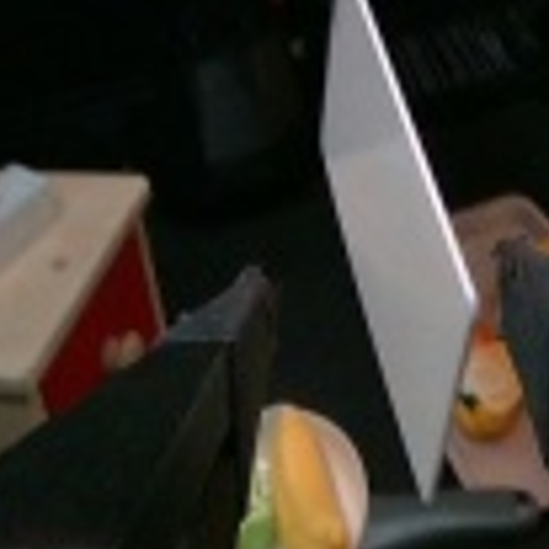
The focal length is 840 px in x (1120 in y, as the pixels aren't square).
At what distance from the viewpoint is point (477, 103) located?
2.504 ft

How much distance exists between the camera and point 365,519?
0.453 metres

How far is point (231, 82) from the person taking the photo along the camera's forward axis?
741 mm

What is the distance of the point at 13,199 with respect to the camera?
1.745 feet

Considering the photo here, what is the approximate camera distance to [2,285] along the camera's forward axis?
515 mm

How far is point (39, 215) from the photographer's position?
0.541m

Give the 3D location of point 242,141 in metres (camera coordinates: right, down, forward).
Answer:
(-0.028, -0.090, 0.753)

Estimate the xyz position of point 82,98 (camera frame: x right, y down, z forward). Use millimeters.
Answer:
(-204, -143, 916)

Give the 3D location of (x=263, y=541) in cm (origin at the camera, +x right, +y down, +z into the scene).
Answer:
(-0.5, 11.1, 48.3)

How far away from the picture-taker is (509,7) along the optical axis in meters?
0.872

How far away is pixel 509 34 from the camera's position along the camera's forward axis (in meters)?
0.868

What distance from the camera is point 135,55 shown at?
90.9cm
